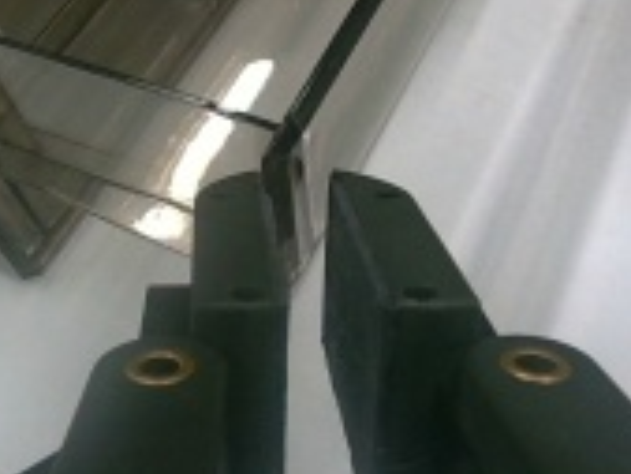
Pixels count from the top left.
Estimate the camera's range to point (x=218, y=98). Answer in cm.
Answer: 18.5
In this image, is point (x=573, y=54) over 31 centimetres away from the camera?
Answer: no
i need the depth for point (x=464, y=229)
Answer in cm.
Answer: 15.9
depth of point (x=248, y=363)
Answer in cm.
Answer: 8.0
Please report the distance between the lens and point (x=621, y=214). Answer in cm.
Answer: 15.8
